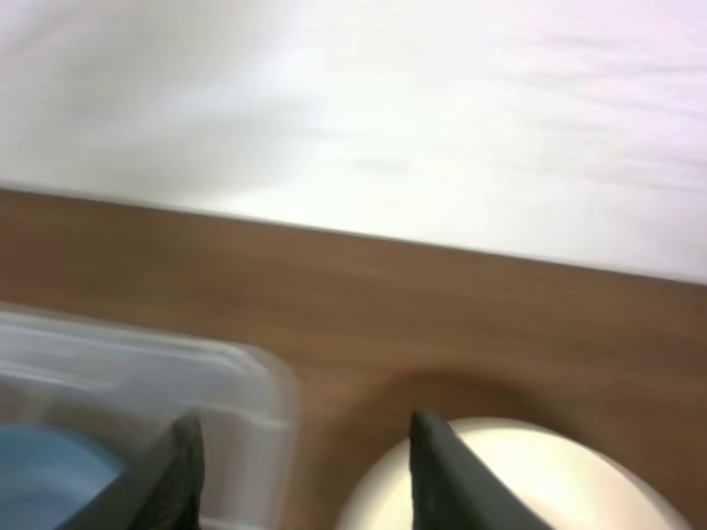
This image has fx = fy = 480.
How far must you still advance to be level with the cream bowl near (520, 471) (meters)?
0.153
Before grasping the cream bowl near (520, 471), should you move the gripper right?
yes
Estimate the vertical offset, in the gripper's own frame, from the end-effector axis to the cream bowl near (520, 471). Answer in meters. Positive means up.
-0.180
